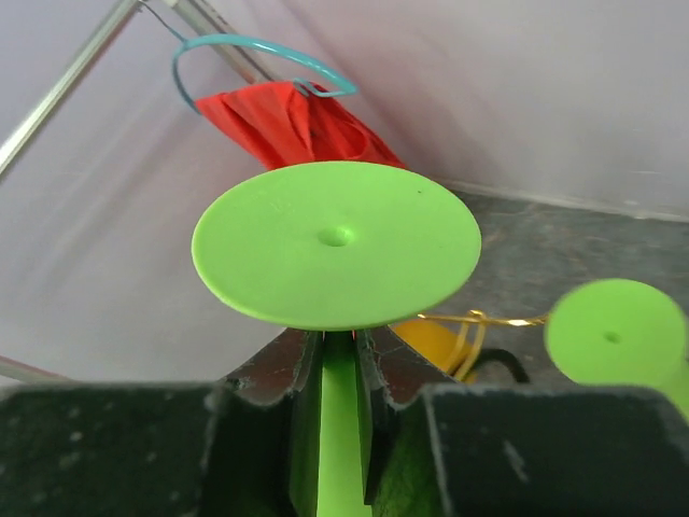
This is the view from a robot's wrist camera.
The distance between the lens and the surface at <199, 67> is 72.4 centimeters.
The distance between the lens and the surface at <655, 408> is 3.3 centimeters.
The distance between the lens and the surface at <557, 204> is 61.2 centimeters.
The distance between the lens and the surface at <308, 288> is 9.7 centimeters.
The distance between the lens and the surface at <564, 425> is 3.3 centimeters.
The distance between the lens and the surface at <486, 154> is 61.2 centimeters.
